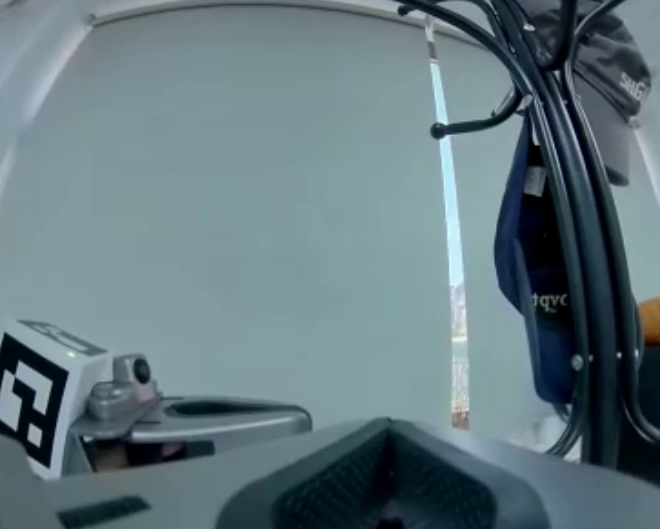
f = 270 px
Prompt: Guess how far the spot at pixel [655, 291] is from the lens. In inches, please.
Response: 32.3

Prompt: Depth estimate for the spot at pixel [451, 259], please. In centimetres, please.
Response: 78.6

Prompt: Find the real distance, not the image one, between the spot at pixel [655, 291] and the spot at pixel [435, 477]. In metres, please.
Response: 1.849

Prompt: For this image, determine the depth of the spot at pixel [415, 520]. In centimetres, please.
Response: 7.1

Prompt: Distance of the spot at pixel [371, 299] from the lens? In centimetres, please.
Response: 74.9

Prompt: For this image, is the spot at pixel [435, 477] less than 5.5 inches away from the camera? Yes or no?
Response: Yes

